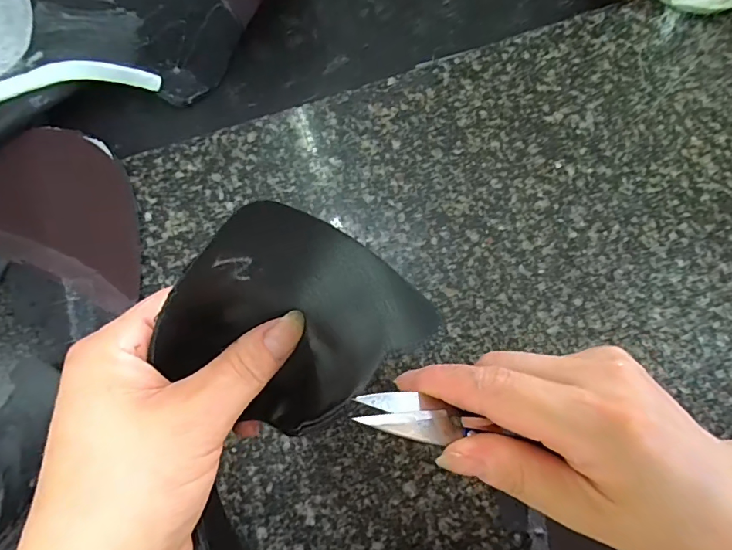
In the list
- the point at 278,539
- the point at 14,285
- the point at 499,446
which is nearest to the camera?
the point at 499,446

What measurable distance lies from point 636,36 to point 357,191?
0.749 ft

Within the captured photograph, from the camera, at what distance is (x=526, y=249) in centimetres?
28.9

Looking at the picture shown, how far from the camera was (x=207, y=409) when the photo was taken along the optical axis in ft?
0.501

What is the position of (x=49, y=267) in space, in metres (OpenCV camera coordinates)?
(-0.199, -0.005, 0.282)

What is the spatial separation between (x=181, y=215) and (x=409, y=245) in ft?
0.496

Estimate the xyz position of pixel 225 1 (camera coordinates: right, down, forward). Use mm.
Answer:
(-89, -173, 285)

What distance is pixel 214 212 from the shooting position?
295 millimetres

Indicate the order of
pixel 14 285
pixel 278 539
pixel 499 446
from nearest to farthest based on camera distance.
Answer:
1. pixel 499 446
2. pixel 278 539
3. pixel 14 285

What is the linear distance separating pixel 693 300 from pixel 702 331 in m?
0.020

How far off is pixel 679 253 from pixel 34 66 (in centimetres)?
43.2

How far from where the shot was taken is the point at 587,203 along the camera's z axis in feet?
0.968

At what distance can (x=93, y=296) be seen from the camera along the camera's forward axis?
28.2 centimetres

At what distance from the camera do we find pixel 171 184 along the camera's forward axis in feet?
0.979

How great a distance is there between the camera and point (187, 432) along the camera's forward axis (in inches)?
5.77

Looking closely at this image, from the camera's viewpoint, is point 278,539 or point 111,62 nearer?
point 278,539

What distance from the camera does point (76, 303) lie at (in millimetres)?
281

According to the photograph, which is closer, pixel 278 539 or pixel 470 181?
pixel 278 539

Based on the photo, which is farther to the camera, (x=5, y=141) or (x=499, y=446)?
(x=5, y=141)

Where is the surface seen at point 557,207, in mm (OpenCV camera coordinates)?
(126, -44, 295)

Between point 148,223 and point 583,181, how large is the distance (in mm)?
288

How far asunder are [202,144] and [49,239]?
0.113 m

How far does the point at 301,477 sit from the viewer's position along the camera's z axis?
263 mm
